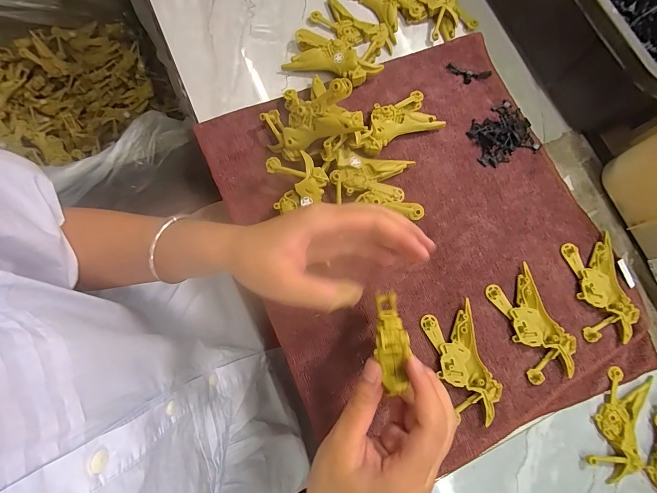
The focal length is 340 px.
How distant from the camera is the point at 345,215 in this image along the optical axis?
0.700ft

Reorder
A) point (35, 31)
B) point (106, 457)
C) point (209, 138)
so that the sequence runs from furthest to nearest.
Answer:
point (35, 31) → point (209, 138) → point (106, 457)

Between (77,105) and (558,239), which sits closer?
(558,239)

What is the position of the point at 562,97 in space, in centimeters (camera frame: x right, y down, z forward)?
(26.2, -16.7, 37.7)

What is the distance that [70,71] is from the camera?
2.142 feet

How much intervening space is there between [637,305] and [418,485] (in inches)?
11.66

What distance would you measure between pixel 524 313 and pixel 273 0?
43.7cm

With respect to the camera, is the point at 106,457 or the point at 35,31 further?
the point at 35,31

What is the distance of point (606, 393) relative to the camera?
0.322m

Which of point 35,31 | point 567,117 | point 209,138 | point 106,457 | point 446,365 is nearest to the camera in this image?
point 106,457

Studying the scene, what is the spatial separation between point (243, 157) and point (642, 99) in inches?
15.42

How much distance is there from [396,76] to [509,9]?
0.161 metres

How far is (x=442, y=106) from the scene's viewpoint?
0.370 metres

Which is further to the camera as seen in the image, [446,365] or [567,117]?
[567,117]

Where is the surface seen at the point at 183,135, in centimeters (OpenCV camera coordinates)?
(-19.7, -15.0, 45.7)

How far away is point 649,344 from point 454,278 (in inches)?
7.82

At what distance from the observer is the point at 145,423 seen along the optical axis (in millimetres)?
233

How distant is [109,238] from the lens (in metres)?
0.275

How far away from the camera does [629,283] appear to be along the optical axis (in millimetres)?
336

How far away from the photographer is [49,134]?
62.5 centimetres

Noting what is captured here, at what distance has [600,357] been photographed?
322mm

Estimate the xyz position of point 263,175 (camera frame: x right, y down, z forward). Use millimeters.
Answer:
(-66, -72, 340)

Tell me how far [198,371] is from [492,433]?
28.1 cm
